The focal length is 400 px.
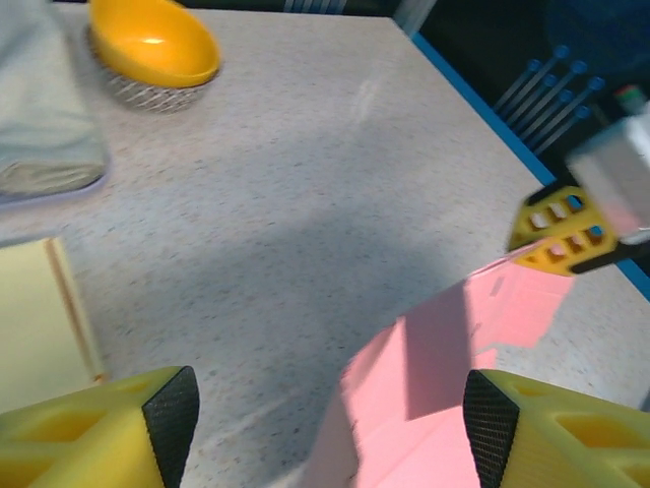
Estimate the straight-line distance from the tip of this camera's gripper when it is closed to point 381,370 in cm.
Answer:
6.3

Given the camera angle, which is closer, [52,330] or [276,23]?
[52,330]

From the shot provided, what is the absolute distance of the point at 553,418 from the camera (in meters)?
0.067

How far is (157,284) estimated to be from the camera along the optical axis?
31.0 cm

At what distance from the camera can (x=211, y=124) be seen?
42.3 centimetres

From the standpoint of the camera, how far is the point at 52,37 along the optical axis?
12.85 inches

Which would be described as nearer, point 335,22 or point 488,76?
point 335,22

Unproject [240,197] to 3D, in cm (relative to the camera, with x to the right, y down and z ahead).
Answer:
(-8.2, -4.4, 38.5)

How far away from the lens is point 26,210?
0.300 m

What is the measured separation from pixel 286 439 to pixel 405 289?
18.7 centimetres

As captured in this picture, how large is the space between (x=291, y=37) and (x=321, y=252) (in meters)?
0.369

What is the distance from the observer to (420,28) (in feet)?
2.558

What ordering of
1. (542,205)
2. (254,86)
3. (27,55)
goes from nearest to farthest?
(542,205)
(27,55)
(254,86)

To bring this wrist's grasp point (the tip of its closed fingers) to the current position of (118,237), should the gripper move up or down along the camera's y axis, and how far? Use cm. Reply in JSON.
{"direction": "up", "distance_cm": 3.9}

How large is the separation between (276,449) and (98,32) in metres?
0.350

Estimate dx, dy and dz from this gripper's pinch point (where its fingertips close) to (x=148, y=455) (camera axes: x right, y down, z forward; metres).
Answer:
(-0.033, 0.004, -0.023)

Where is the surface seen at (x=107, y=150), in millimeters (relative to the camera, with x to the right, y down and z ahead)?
(-198, -84, 356)

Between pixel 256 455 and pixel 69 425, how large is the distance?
0.232 meters

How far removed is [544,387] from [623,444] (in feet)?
0.051

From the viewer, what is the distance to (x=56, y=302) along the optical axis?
23.7 cm

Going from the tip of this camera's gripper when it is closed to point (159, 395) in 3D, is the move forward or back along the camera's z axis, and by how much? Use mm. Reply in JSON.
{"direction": "back", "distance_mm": 19}

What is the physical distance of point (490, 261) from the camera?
47.5 centimetres

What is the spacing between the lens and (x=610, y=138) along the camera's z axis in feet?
0.447

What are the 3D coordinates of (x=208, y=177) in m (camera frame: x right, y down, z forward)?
(-0.113, -0.064, 0.384)

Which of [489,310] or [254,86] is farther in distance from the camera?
[254,86]

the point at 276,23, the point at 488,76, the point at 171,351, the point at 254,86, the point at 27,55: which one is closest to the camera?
the point at 171,351

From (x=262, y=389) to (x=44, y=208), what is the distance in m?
0.221
